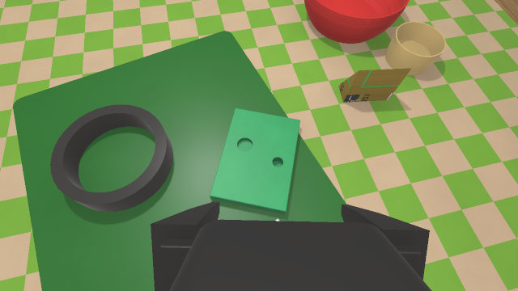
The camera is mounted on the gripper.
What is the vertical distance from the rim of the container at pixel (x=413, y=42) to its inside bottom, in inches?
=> 1 inch
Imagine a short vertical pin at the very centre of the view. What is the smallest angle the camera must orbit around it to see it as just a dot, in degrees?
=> 27°
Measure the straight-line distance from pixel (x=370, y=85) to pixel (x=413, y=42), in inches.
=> 4 inches
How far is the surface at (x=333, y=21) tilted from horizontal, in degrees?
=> 83°
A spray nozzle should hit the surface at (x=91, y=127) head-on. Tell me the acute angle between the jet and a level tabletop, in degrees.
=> 0°
